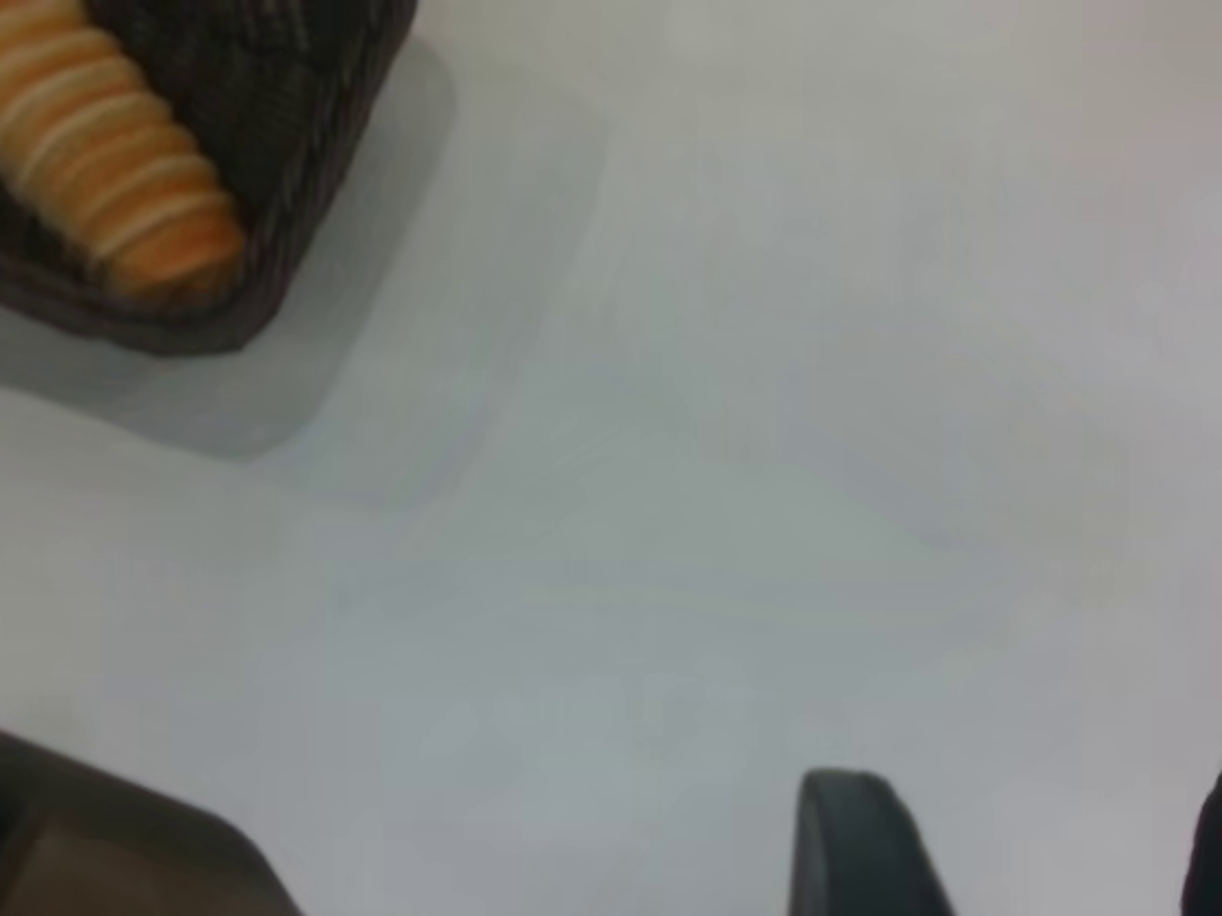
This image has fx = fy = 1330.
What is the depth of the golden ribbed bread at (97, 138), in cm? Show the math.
True size ≈ 6.1 cm
Opposite edges: (20, 199), (155, 94)
Size in the image = √((155 − 20)² + (199 − 94)²) = 171 px
Depth = focal length × true size ÷ size in the image = 1330 × 6.1 ÷ 171 = 47.4 cm
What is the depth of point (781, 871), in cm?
45.0
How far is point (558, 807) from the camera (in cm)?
45.4
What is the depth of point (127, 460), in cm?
48.9
